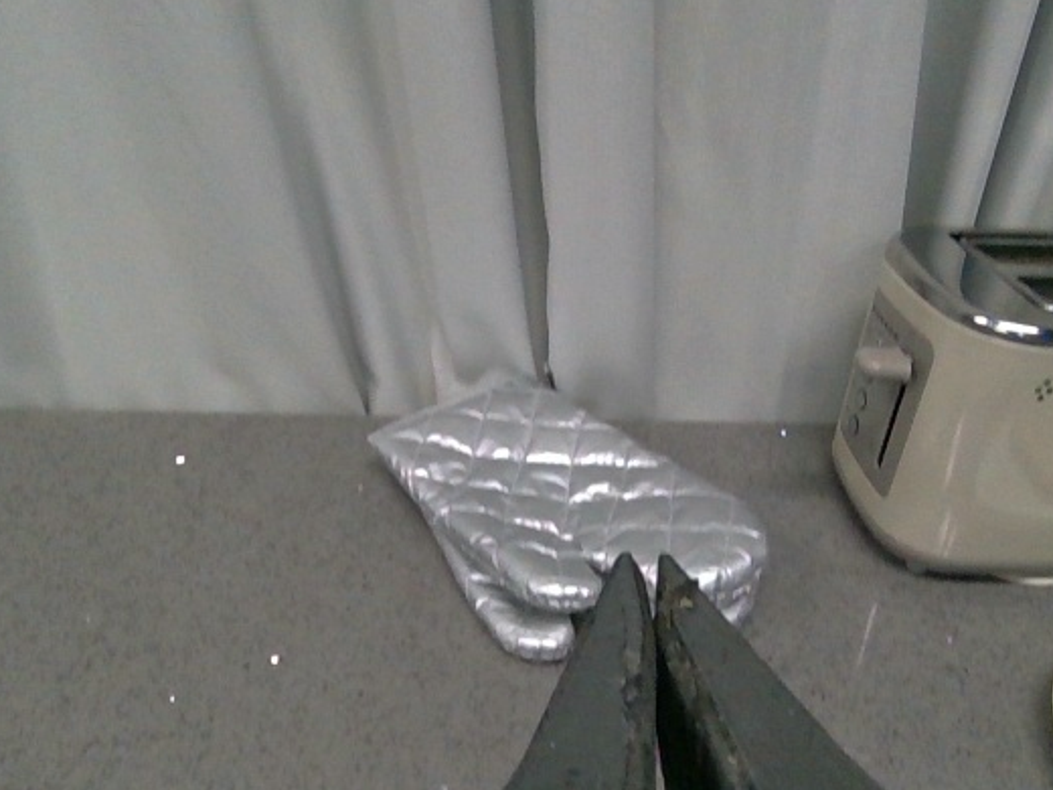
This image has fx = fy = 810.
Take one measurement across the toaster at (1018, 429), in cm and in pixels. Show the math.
True size ≈ 22.5 cm
Endpoints: (1018, 233), (1018, 578)
Apparent size = 578 − 233 = 345 px
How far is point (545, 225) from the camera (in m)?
0.609
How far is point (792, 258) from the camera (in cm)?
60.0
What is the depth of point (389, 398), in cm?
67.8
